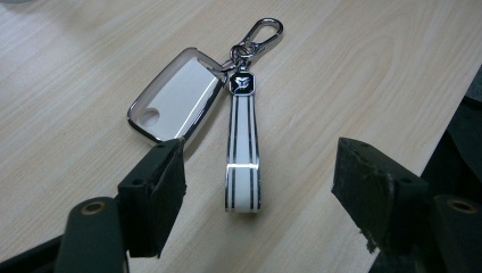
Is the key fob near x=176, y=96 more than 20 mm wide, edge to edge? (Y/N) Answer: Y
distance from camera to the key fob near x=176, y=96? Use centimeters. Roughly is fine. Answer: 15 cm
